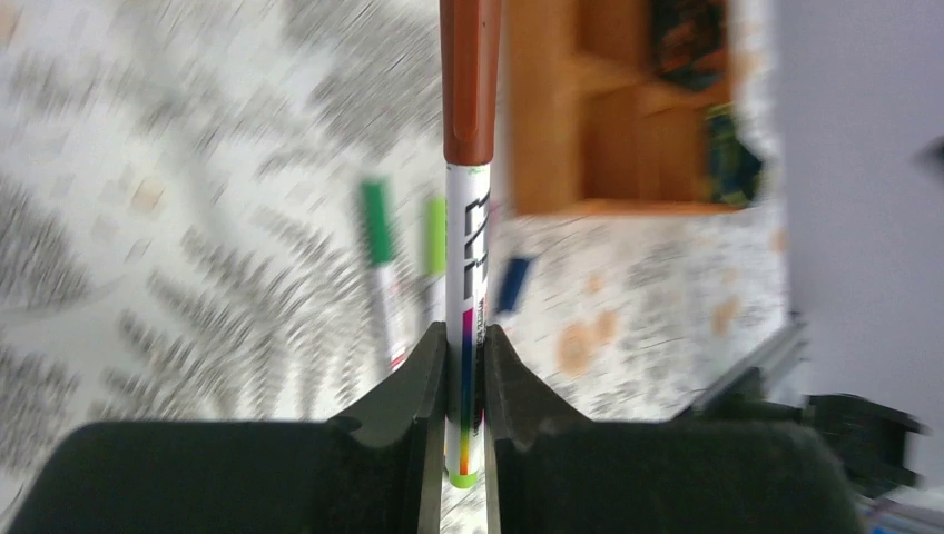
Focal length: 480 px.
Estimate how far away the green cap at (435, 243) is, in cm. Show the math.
True size ≈ 4.2 cm
Edges: (435, 197), (435, 274)
Apparent size = 274 − 197 = 77 px
Distance from the camera = focal length × true size / apparent size = 480 × 4.2 / 77 = 26.2 cm
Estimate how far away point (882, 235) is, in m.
0.642
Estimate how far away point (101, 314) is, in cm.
16.7
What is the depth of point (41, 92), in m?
0.156
